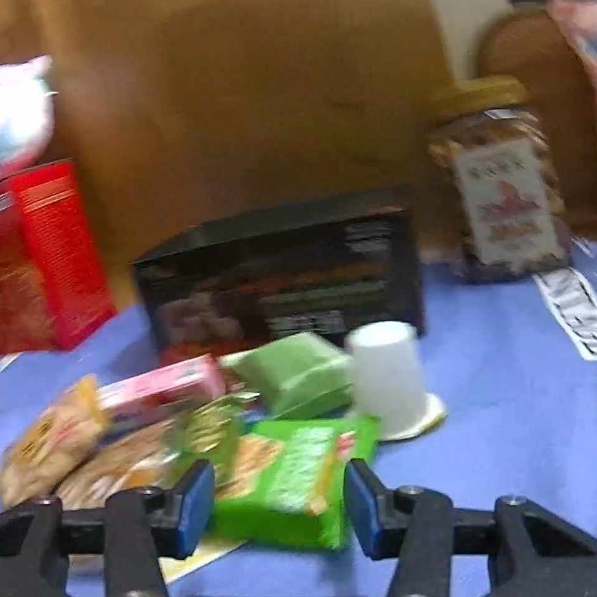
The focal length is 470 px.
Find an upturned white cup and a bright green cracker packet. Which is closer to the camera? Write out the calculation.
Upturned white cup: at (388, 377), depth ≈ 20.8 cm
Bright green cracker packet: at (296, 481), depth ≈ 17.6 cm
Compare the depths: 17.6 < 20.8
Closer: bright green cracker packet
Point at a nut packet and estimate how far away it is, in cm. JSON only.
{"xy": [56, 446], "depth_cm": 24.0}
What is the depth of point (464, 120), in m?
0.30
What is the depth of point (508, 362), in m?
0.23
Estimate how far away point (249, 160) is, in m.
0.44
